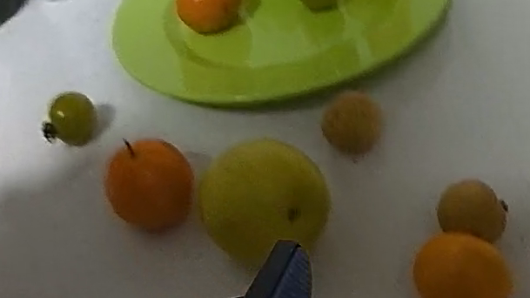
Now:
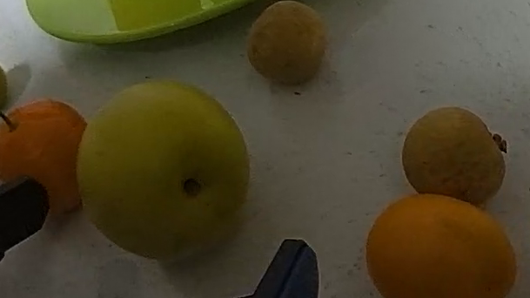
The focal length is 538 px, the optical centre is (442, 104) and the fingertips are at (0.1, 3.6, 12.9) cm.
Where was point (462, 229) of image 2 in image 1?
[479, 255]
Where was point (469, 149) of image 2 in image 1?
[482, 207]
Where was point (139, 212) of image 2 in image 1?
[253, 230]
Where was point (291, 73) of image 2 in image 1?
[355, 145]
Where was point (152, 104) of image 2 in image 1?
[269, 156]
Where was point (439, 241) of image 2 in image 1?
[464, 262]
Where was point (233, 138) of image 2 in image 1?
[322, 185]
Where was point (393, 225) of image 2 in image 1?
[428, 253]
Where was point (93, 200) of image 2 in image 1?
[213, 220]
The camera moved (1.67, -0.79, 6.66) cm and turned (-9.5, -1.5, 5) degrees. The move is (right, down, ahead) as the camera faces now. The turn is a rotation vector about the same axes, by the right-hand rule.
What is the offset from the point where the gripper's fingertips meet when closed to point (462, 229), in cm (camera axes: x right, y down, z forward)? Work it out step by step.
In image 1: (479, 255)
Lens distortion: small
Corrected for the turn = (479, 255) rotated by (9.5, 1.5, -5) degrees = (501, 158)
Shift in y = 158 − 229 = -71 px
Pixels from centre = 158 − 104 = 54 px
Depth = (focal length × move down − pixels from centre × move ahead) / shift = (538 × (-0.79) − 54 × 6.66) / (-71) = (-425.02 − 359.64) / (-71) = -784.66 / (-71) = 11.1 cm
Right of the camera = (x − centre x) × depth / focal length = (462 − 442) × 11.1 / 538 = 0.4 cm
Down from the camera = (y − centre y) × depth / focal length = (229 − 104) × 11.1 / 538 = 2.6 cm
From the fingertips = (right, down, depth) − fingertips = (0.4, 2.6, 11.1) − (0.1, 3.6, 12.9) = (0.3, -1.0, -1.8) cm
Between the fingers? maybe
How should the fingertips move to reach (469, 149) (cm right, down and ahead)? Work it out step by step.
In image 1: (482, 207)
Lens distortion: small
Corrected for the turn = (482, 207) rotated by (9.5, 1.5, -5) degrees = (500, 112)
Shift in y = 112 − 149 = -37 px
Pixels from centre = 112 − 104 = 8 px
Depth = (focal length × move down − pixels from centre × move ahead) / shift = (538 × (-0.79) − 8 × 6.66) / (-37) = (-425.02 − 53.28) / (-37) = -478.3 / (-37) = 12.9 cm
Right of the camera = (x − centre x) × depth / focal length = (469 − 442) × 12.9 / 538 = 0.6 cm
Down from the camera = (y − centre y) × depth / focal length = (149 − 104) × 12.9 / 538 = 1.1 cm
From the fingertips = (right, down, depth) − fingertips = (0.6, 1.1, 12.9) − (0.1, 3.6, 12.9) = (0.5, -2.5, 0.0) cm
Between the fingers? no
